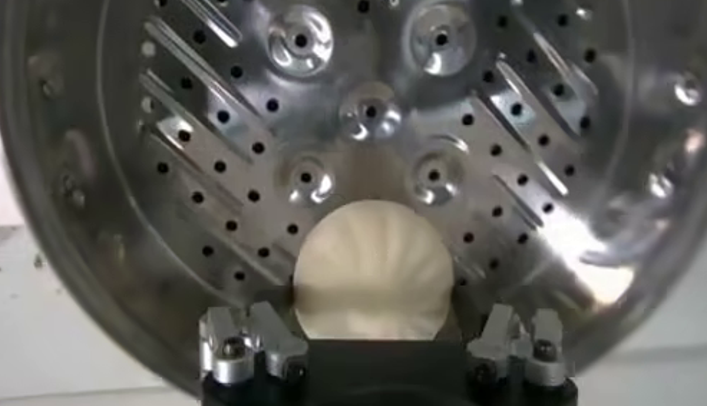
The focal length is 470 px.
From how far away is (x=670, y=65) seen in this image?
0.21 meters

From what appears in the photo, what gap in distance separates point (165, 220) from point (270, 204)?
58 mm

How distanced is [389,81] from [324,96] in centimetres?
3.5

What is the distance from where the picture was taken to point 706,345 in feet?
1.65

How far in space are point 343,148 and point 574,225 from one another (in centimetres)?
13.6

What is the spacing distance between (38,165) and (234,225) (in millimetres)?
110

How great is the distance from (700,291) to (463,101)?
15.88 inches

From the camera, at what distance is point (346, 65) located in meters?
0.24

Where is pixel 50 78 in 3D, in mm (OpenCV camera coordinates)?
(-125, -52, 190)

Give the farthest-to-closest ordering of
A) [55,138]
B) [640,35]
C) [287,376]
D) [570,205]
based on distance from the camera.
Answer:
[570,205] > [640,35] > [55,138] > [287,376]

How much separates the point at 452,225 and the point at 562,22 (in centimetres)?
12.2

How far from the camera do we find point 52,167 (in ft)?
0.64

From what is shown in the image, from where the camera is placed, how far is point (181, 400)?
0.47 meters

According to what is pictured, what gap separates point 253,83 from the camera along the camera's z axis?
0.793 ft

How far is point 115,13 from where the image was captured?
0.22 meters

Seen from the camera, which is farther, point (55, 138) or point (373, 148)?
point (373, 148)

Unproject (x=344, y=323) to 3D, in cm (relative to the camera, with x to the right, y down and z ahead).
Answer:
(-0.4, 5.9, 23.3)

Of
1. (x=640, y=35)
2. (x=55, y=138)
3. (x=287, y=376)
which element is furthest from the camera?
(x=640, y=35)

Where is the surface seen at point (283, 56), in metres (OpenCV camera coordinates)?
(-0.036, -0.075, 0.237)

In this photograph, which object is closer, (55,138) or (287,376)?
(287,376)

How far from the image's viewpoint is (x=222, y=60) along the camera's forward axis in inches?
9.33

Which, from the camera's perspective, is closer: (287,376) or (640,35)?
(287,376)

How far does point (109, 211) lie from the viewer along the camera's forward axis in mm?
233
